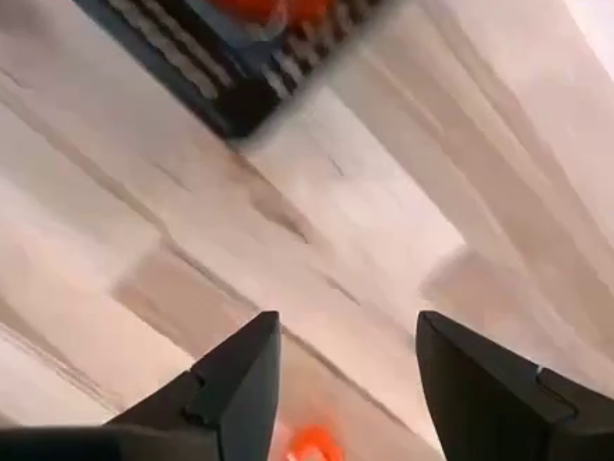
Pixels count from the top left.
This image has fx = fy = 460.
How far off are the gripper fingertips from the orange spring keychain at (311,441)? Answer: Around 16.1 cm
